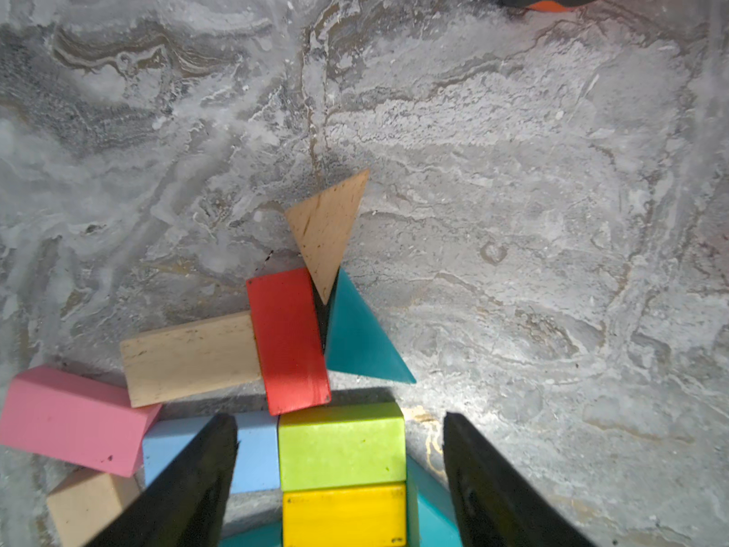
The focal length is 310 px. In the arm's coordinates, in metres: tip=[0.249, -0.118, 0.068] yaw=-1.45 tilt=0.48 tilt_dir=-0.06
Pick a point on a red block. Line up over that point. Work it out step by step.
Red block: at (281, 293)
Going straight down, the gripper lands at: (331, 372)
Gap right in the picture ≈ -0.024 m
Gap up in the picture ≈ 0.035 m
Picture right, in the arm's axes = (cos(yaw), sin(yaw)) = (cos(-1.45), sin(-1.45)) = (0.121, -0.993)
Picture up, in the arm's axes = (-sin(yaw), cos(yaw)) = (0.993, 0.121)
Move = gap right * picture right + gap up * picture up = -0.024 * (0.121, -0.993) + 0.035 * (0.993, 0.121) = (0.032, 0.028) m
Goal = tip + move = (0.249, -0.118) + (0.032, 0.028) = (0.281, -0.090) m
Distance to move = sqrt(0.032^2 + 0.028^2) = 0.043 m
Lined up to begin with (within 0.02 m)? 0.043 >= 0.02, so no
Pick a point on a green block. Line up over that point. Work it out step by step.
Green block: at (342, 445)
Going straight down, the gripper lands at: (331, 372)
Gap right in the picture ≈ 0.005 m
Gap up in the picture ≈ -0.033 m
Picture right, in the arm's axes = (cos(yaw), sin(yaw)) = (cos(-1.45), sin(-1.45)) = (0.121, -0.993)
Picture up, in the arm's axes = (-sin(yaw), cos(yaw)) = (0.993, 0.121)
Move = gap right * picture right + gap up * picture up = 0.005 * (0.121, -0.993) + (-0.033) * (0.993, 0.121) = (-0.032, -0.009) m
Goal = tip + move = (0.249, -0.118) + (-0.032, -0.009) = (0.217, -0.127) m
Distance to move = sqrt((-0.032)^2 + (-0.009)^2) = 0.033 m
Lined up to begin with (within 0.02 m)? 0.033 >= 0.02, so no
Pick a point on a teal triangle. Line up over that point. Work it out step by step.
Teal triangle: at (361, 352)
Going straight down, the gripper lands at: (331, 372)
Gap right in the picture ≈ 0.011 m
Gap up in the picture ≈ 0.012 m
Picture right, in the arm's axes = (cos(yaw), sin(yaw)) = (cos(-1.45), sin(-1.45)) = (0.121, -0.993)
Picture up, in the arm's axes = (-sin(yaw), cos(yaw)) = (0.993, 0.121)
Move = gap right * picture right + gap up * picture up = 0.011 * (0.121, -0.993) + 0.012 * (0.993, 0.121) = (0.013, -0.009) m
Goal = tip + move = (0.249, -0.118) + (0.013, -0.009) = (0.262, -0.127) m
Distance to move = sqrt(0.013^2 + (-0.009)^2) = 0.016 m
Lined up to begin with (within 0.02 m)? 0.016 < 0.02, so yes
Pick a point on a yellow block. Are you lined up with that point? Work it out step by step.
Yellow block: at (357, 515)
Going straight down, the gripper lands at: (331, 372)
Gap right in the picture ≈ 0.012 m
Gap up in the picture ≈ -0.067 m
Picture right, in the arm's axes = (cos(yaw), sin(yaw)) = (cos(-1.45), sin(-1.45)) = (0.121, -0.993)
Picture up, in the arm's axes = (-sin(yaw), cos(yaw)) = (0.993, 0.121)
Move = gap right * picture right + gap up * picture up = 0.012 * (0.121, -0.993) + (-0.067) * (0.993, 0.121) = (-0.065, -0.020) m
Goal = tip + move = (0.249, -0.118) + (-0.065, -0.020) = (0.184, -0.138) m
Distance to move = sqrt((-0.065)^2 + (-0.020)^2) = 0.068 m
Lined up (within 0.02 m)? 0.068 >= 0.02, so no
